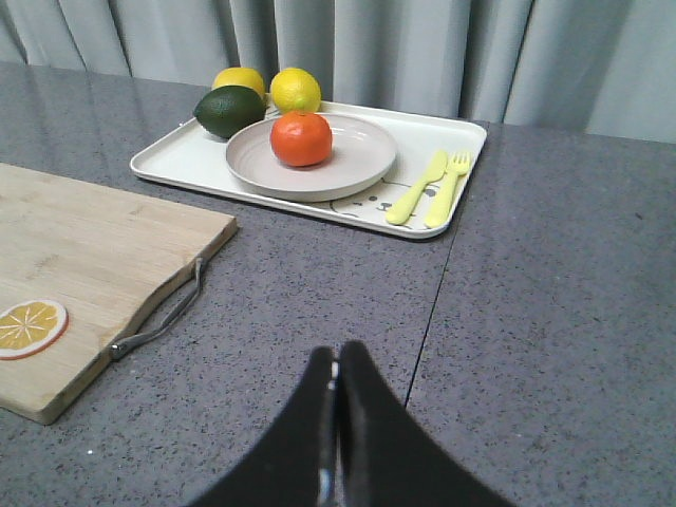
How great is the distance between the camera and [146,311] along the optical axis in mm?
415

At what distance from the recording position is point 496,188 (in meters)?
0.57

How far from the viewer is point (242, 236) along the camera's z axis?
0.51 meters

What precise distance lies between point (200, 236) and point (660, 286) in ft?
1.32

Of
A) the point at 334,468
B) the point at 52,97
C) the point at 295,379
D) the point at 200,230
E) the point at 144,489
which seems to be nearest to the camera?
the point at 334,468

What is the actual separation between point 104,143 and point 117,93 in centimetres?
18.1

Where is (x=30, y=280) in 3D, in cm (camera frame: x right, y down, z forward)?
(-25.4, 3.3, 43.8)

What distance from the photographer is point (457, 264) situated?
0.47 metres

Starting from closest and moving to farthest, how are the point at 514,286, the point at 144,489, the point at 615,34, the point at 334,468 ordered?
the point at 334,468, the point at 144,489, the point at 514,286, the point at 615,34

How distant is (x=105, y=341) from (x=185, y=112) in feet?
1.52

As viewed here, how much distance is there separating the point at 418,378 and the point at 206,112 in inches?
17.17

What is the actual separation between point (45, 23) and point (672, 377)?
3.265 feet

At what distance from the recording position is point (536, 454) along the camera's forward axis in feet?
1.05

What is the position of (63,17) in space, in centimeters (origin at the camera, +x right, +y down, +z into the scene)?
(-44.4, -36.7, 86.0)

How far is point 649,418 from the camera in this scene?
0.34 meters

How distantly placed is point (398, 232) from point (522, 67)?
33.0cm

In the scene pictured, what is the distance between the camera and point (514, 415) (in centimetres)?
34.3

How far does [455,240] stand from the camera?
49.8 centimetres

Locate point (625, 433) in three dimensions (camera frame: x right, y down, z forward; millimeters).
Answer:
(184, 121, 331)

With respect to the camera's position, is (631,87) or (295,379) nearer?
(295,379)

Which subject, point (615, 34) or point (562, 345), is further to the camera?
point (615, 34)

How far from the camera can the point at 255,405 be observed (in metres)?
0.35
